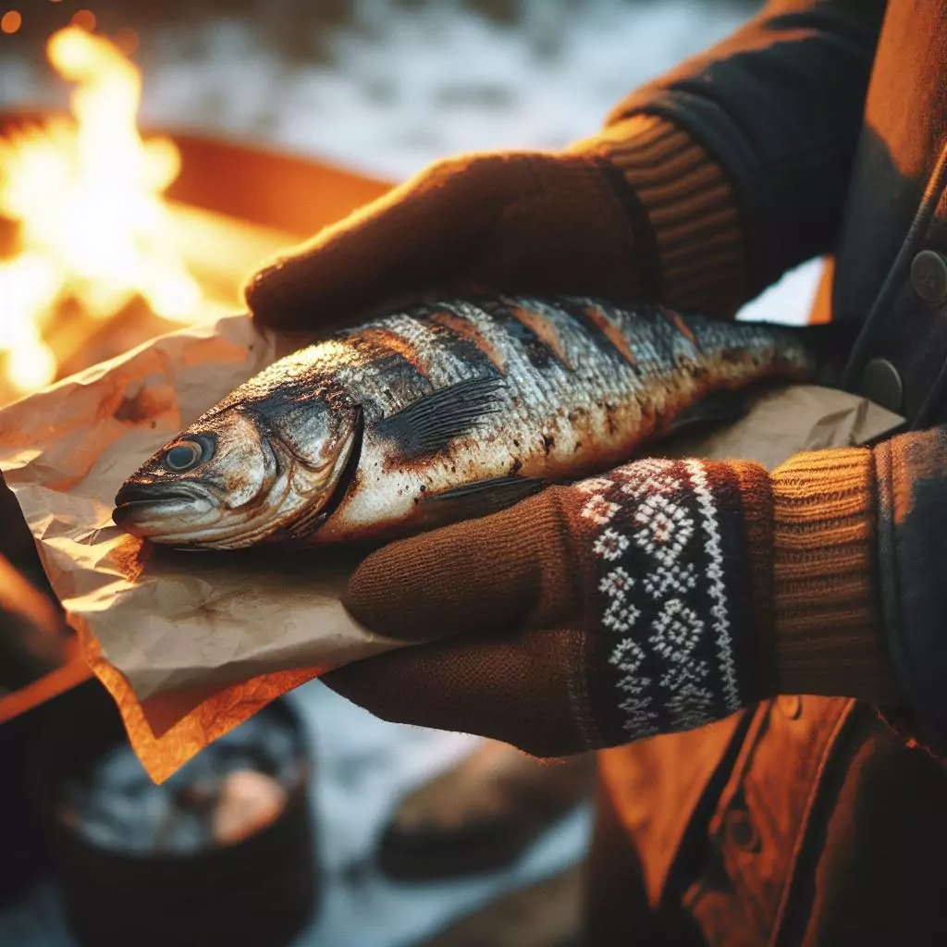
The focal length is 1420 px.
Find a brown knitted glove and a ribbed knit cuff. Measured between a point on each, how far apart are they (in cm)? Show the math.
Brown knitted glove: at (631, 607), depth: about 53.4 cm
Ribbed knit cuff: at (828, 579), depth: about 53.4 cm
Difference in the image plane: about 7.5 cm
Depth difference = 53.4 - 53.4 = 0.0 cm
Distance = sqrt(difference in the image plane^2 + depth difference^2) = sqrt(7.5^2 + 0.0^2) = 7.5 cm
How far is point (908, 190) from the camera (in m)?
0.618
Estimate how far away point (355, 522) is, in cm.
60.6
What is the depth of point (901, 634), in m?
0.519
